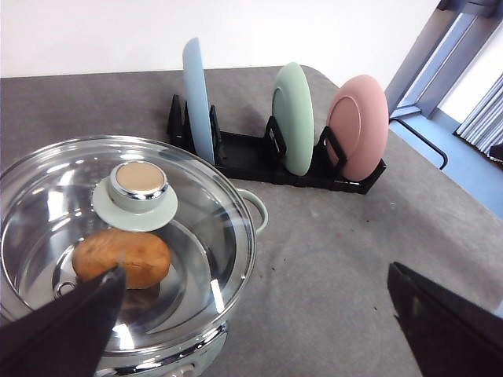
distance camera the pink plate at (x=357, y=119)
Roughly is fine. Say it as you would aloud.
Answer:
sixty-three centimetres
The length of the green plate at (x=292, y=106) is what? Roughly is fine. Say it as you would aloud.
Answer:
nineteen centimetres
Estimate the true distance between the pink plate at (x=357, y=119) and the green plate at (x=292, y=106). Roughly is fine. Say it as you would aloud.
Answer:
thirteen centimetres
